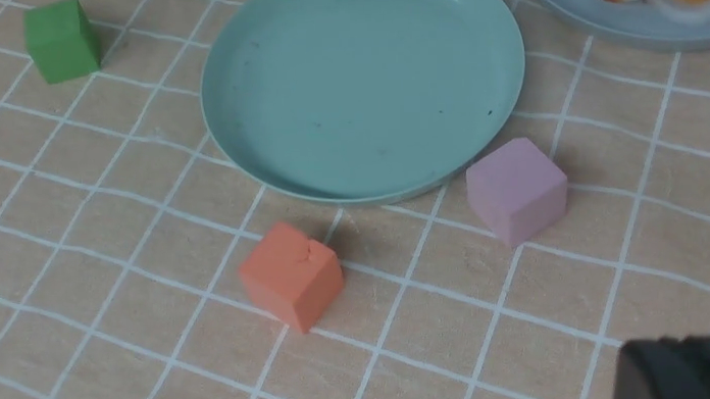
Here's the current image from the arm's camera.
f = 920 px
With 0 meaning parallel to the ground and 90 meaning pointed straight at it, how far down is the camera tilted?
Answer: Around 56 degrees.
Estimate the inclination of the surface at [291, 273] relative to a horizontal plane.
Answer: Around 5 degrees.
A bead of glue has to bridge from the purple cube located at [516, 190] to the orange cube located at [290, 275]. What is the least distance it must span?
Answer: Around 0.073 m.
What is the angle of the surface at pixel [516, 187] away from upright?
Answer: Around 88 degrees.
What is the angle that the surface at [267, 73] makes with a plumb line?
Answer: Around 89 degrees.
